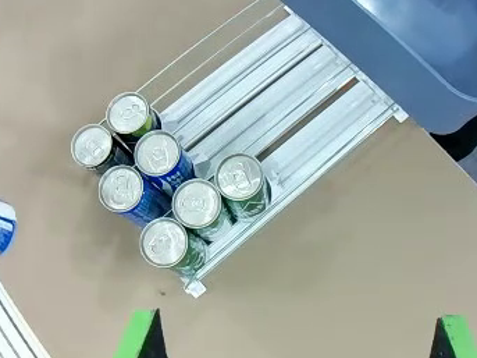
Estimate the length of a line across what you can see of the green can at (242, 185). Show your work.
Real span ≈ 4.7 cm
Opposite edges: (223, 196), (264, 175)
Span in pixels = √((264 − 223)² + (196 − 175)²) = 46 px
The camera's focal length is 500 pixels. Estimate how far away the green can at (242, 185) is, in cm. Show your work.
Distance from the camera = focal length × real span / span in pixels = 500 × 4.7 / 46 = 51.1 cm
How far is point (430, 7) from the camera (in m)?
0.472
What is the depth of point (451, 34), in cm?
46.6
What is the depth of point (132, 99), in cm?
55.9
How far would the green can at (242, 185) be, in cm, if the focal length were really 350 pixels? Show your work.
Distance from the camera = focal length × real span / span in pixels = 350 × 4.7 / 46 = 35.8 cm
